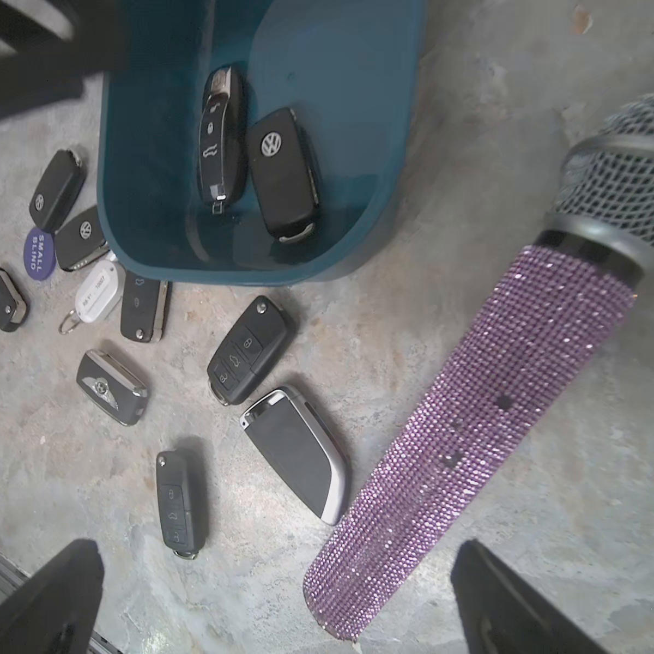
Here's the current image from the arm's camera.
**Question:** To drag the purple rhinestone microphone away from the centre of the photo, which way should it be pulled, right or left?
[A] right
[B] left
**Answer:** A

**Question:** Which of right or left would make the claim 'the purple rhinestone microphone isn't on the gripper's ___' a lie, judging by the camera view?
[A] left
[B] right
**Answer:** B

**Question:** If y increases upward from the bottom of the image, is the y of the purple rhinestone microphone minus the y of the black car key at pixel (250,350) negative or positive?
[A] positive
[B] negative
**Answer:** A

**Question:** If the lens is focused on the black car key at pixel (250,350), should I tell the photographer to turn the focus farther or nearer to sharpen the purple rhinestone microphone?
[A] nearer
[B] farther
**Answer:** A

**Question:** If the black car key at pixel (250,350) were picked up and set down right beside the purple rhinestone microphone, would it have moved mostly away from the camera or toward the camera?
[A] toward the camera
[B] away from the camera
**Answer:** A

